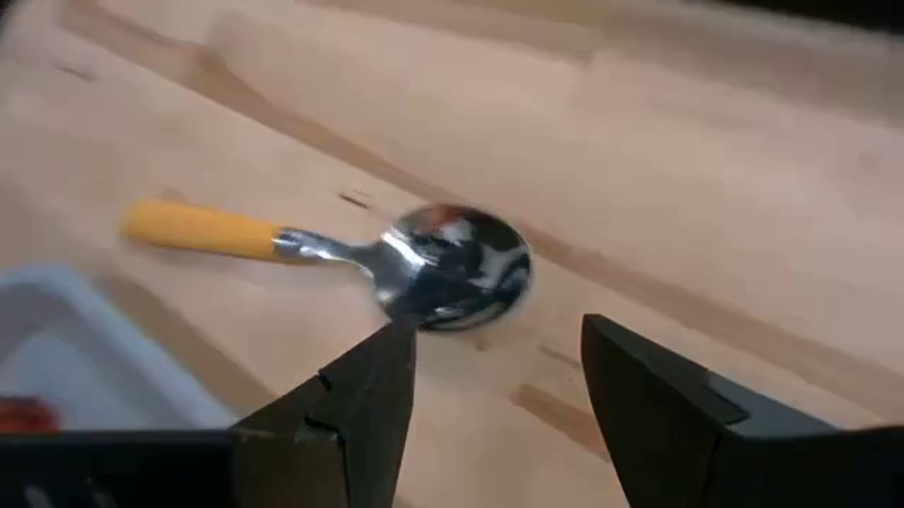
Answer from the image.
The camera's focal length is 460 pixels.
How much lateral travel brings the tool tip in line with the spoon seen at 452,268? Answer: Left by 0.013 m.
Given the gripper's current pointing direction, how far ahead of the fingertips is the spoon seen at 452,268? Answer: Approximately 0.039 m.
